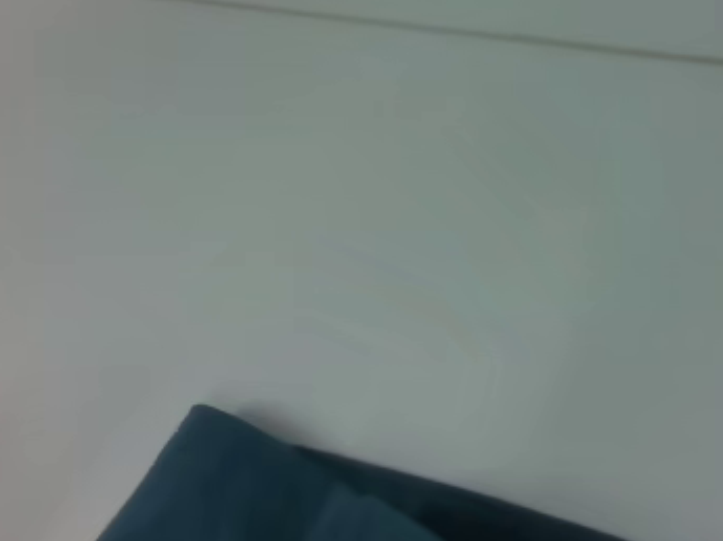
Question: Ranking pixel [267, 13] and pixel [181, 349] by distance from the camera, which comes out farther?
Answer: pixel [267, 13]

Question: Depth reading at pixel [545, 445], in cm? Leave out the unit.
Answer: 32.5

Question: Say the depth of pixel [193, 529]. Report lengths in cm. Leave out the unit.
Answer: 34.8

